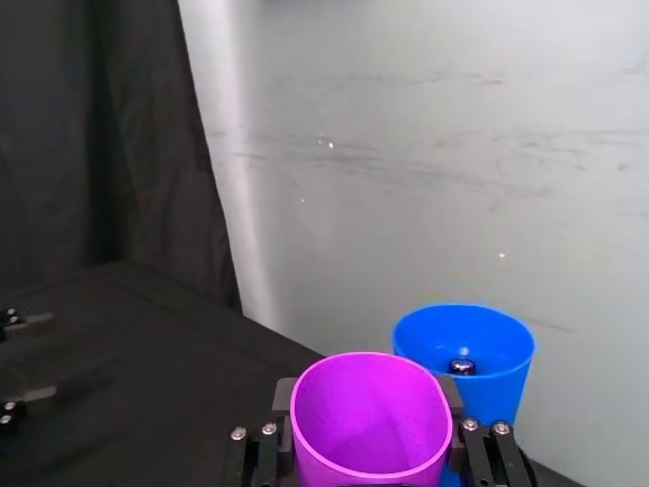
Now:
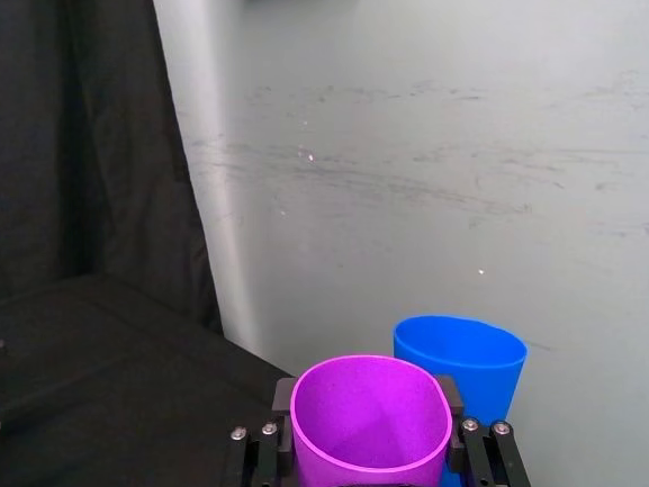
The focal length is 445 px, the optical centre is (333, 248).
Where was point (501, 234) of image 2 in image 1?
[521, 217]
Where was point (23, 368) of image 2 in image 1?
[60, 347]
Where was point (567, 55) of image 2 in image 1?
[589, 37]
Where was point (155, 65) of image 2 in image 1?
[178, 57]
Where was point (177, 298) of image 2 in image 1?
[200, 286]
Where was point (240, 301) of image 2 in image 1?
[260, 290]
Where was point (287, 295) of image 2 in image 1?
[307, 282]
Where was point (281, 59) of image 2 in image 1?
[301, 48]
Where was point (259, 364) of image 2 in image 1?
[285, 344]
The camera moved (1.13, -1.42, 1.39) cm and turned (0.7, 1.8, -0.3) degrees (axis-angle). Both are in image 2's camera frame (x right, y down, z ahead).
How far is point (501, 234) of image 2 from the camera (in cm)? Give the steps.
In image 1: (521, 217)
Lens distortion: small
With the camera's turn undone = (521, 217) rotated by (-0.7, -1.8, 0.3) degrees = (505, 224)
Parallax in y = 224 − 234 = -10 px
Pixels from centre = 224 − 248 = -24 px
Depth = (focal length × move down − pixels from centre × move ahead) ÷ parallax = (445 × (-1.42) − (-24) × 1.39) ÷ (-10) = (-631.9 − (-33.36)) ÷ (-10) = -598.54 ÷ (-10) = 59.9 cm
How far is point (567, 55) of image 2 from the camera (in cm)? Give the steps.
In image 1: (589, 37)
Lens distortion: small
With the camera's turn undone = (589, 37) rotated by (-0.7, -1.8, 0.3) degrees = (570, 48)
Parallax in y = 48 − 55 = -7 px, too small to triangulate
Depth ≈ 48.3 cm
